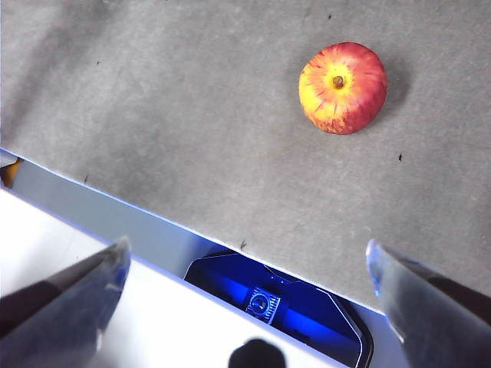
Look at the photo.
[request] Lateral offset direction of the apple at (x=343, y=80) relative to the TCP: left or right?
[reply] right
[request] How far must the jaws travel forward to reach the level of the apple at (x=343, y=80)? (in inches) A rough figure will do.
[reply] 7 inches
